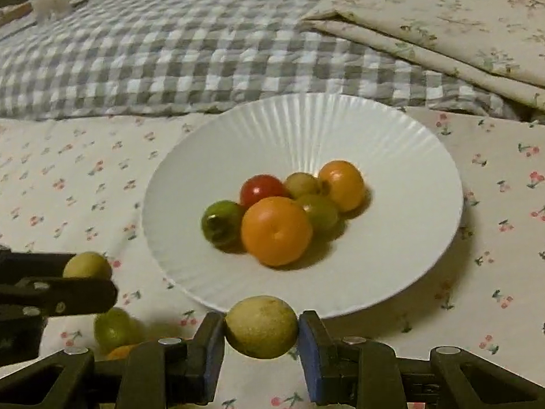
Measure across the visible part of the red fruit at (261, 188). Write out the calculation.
Actual size: about 3.0 cm
Edge pixels: (239, 195), (282, 183)
Apparent size = sqrt((282 - 239)^2 + (195 - 183)^2) = 45 px
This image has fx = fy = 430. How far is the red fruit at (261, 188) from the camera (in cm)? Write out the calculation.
Depth = focal length * actual size / apparent size = 430 * 3.0 / 45 = 28.7 cm
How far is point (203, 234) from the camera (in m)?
0.289
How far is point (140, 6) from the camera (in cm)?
55.6
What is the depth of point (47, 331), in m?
0.275
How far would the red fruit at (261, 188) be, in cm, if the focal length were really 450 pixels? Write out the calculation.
Depth = focal length * actual size / apparent size = 450 * 3.0 / 45 = 30.0 cm
